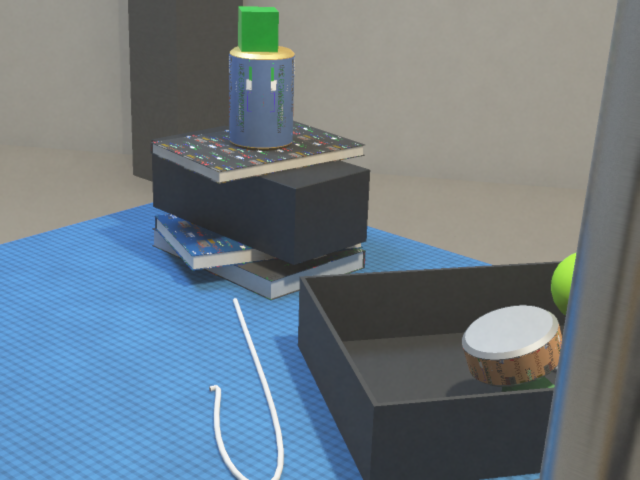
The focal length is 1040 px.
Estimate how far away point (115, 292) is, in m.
1.151
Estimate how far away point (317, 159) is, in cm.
119.1
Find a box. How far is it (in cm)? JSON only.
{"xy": [271, 205], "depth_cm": 113.8}
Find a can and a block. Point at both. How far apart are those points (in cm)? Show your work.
Can: at (261, 99), depth: about 116.4 cm
Block: at (258, 29), depth: about 115.6 cm
Gap across the image: about 7.7 cm
Depth gap = 116.4 - 115.6 = 0.8 cm
Total distance = sqrt(gap across the image^2 + depth gap^2) = sqrt(7.7^2 + 0.8^2) = 7.7 cm
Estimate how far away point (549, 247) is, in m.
3.350
